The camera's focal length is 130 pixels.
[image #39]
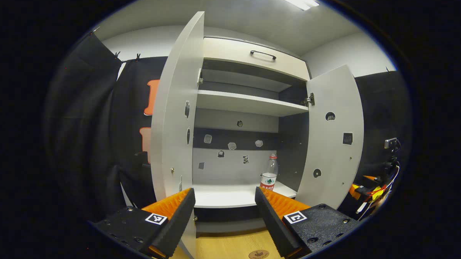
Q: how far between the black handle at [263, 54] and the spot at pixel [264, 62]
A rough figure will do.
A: 5 centimeters.
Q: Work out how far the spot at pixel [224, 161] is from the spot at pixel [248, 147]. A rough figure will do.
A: 16 centimeters.
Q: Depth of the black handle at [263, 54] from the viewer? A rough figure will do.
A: 41 centimeters.
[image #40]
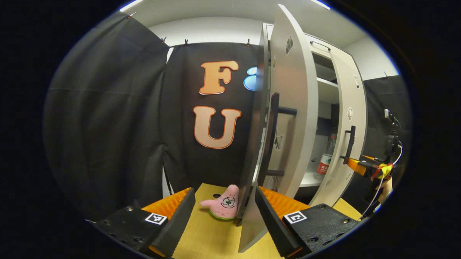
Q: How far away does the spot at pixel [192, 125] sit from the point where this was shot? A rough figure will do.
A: 85 centimeters.
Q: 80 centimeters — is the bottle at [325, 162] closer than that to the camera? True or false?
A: True.
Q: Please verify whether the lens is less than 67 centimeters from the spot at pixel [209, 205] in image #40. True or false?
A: True.
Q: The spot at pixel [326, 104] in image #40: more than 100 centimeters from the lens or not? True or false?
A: False.
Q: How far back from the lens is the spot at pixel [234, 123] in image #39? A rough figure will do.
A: 68 centimeters.
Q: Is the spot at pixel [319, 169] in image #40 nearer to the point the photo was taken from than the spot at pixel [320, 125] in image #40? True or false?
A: True.
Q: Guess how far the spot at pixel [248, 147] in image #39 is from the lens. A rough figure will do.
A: 68 centimeters.
